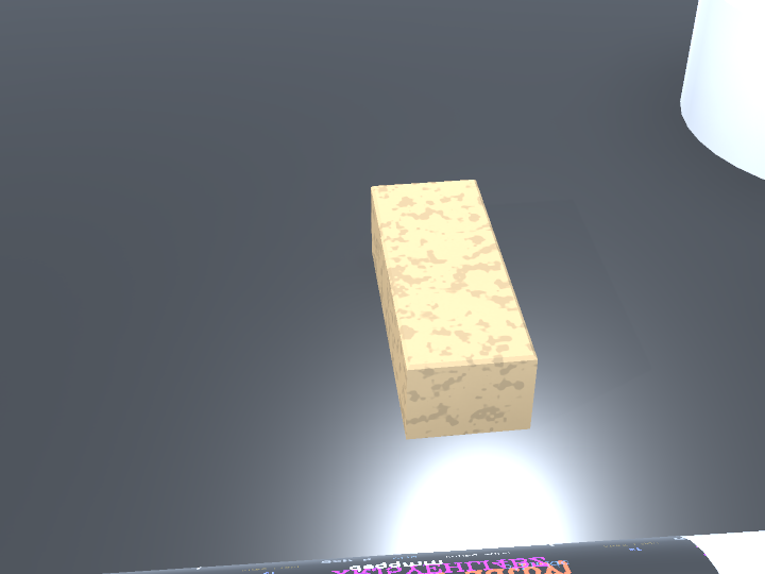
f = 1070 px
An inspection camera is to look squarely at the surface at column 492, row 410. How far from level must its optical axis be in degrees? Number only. 0
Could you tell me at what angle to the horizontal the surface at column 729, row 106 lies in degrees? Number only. 90
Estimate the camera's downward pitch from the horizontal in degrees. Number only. 38
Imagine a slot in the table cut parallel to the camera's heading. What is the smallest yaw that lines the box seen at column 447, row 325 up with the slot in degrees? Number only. 6
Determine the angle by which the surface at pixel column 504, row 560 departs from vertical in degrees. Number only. 57
